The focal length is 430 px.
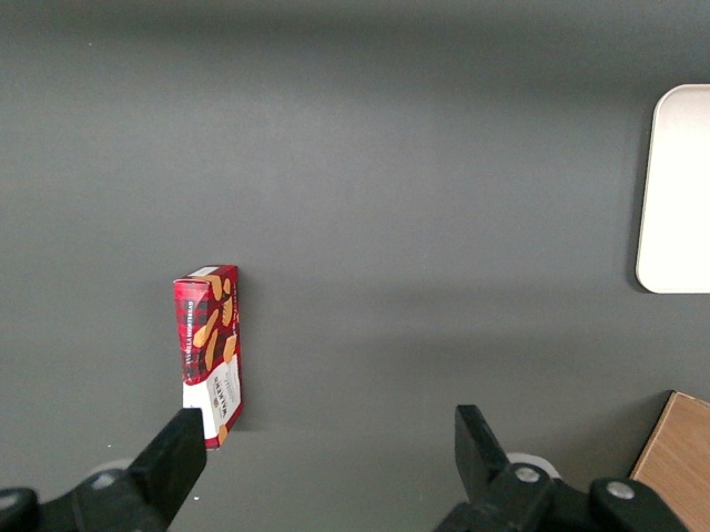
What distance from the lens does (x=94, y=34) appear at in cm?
51.2

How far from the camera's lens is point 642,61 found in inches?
20.73

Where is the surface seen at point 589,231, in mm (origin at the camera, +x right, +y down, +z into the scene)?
(301, -53, 556)

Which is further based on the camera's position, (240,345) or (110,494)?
(240,345)

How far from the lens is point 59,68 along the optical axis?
0.517m

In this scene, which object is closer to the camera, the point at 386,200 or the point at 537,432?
the point at 386,200

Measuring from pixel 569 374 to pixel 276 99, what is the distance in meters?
0.526

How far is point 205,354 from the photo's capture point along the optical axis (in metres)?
0.480

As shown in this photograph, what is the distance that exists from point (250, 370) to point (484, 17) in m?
0.536

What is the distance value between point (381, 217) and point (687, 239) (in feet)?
1.316

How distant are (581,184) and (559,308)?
163 millimetres

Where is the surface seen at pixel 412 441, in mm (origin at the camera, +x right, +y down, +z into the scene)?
(75, 236, 596)

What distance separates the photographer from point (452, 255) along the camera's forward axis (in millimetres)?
557

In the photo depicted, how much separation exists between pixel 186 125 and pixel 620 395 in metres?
0.673

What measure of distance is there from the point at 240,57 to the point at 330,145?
150 millimetres

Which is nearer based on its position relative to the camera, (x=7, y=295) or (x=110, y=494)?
(x=110, y=494)

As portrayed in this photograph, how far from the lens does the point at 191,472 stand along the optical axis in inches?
5.05

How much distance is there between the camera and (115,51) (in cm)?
51.5

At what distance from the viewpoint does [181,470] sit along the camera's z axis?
12.1 cm

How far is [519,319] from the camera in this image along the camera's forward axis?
571mm

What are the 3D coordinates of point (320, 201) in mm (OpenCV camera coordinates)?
(-48, -89, 545)
